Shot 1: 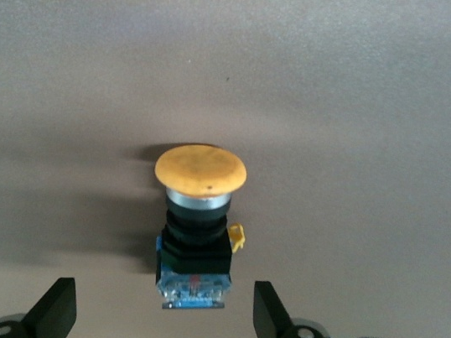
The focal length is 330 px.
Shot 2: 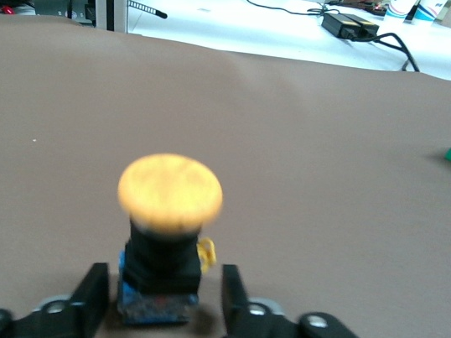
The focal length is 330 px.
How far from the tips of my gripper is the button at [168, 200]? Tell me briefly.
7.5 centimetres from the fingertips.

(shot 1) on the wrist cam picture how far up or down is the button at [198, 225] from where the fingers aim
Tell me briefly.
4.4 centimetres up relative to the gripper axis.

